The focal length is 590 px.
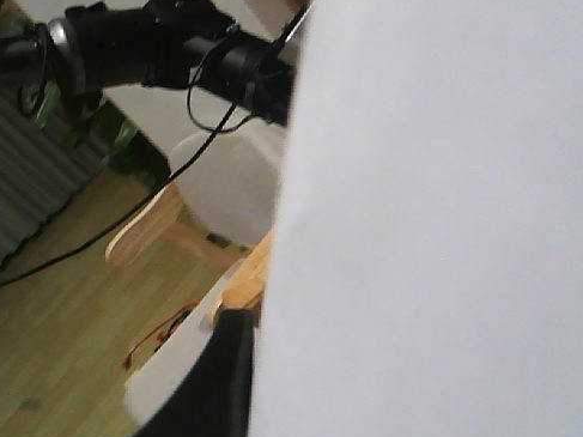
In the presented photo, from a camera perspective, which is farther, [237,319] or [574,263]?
[237,319]

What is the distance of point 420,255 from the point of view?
0.064 meters

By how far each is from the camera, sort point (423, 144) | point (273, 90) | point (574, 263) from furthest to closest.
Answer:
point (273, 90) → point (423, 144) → point (574, 263)

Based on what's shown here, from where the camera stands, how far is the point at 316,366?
0.245 ft

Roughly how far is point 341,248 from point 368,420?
0.020m

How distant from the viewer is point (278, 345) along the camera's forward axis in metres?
0.081

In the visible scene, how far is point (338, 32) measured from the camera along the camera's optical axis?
2.95 inches

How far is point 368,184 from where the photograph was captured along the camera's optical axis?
70mm

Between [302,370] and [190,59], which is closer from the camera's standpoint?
[302,370]

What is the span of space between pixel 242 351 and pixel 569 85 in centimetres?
6.4

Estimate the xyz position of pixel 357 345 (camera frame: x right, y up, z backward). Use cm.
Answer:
(0.8, -1.5, -7.1)

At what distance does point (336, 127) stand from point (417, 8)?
1.7 cm

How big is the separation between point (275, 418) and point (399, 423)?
1.9cm

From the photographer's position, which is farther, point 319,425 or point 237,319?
point 237,319

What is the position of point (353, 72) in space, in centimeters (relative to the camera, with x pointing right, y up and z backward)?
(0.8, 1.8, -7.3)

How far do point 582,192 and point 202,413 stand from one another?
5.5 cm

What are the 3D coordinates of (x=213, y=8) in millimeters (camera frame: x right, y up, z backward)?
(-63, 171, -477)

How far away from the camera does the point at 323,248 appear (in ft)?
0.243

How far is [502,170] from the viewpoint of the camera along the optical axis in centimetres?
5.9

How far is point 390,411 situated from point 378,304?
0.038 feet

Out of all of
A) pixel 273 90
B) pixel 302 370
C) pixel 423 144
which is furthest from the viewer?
pixel 273 90

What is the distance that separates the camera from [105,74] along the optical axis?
440mm

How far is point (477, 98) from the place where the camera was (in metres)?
0.061
